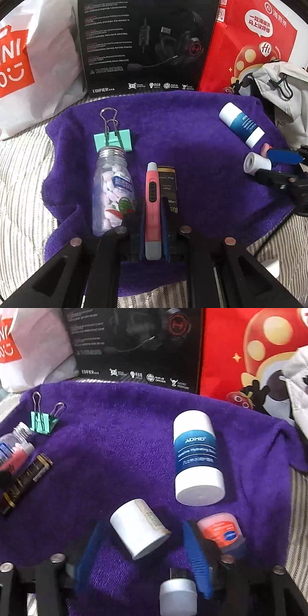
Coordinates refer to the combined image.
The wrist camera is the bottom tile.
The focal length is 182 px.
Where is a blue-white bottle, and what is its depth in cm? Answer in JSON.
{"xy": [195, 458], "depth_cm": 12.0}
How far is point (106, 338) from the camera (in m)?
0.193
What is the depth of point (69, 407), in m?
0.218
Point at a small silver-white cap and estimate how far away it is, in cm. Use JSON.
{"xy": [178, 597], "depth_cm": 8.6}
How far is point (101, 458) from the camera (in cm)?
17.1
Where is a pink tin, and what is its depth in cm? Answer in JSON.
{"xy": [221, 531], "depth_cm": 10.6}
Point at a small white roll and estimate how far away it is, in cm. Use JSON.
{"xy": [139, 531], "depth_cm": 10.5}
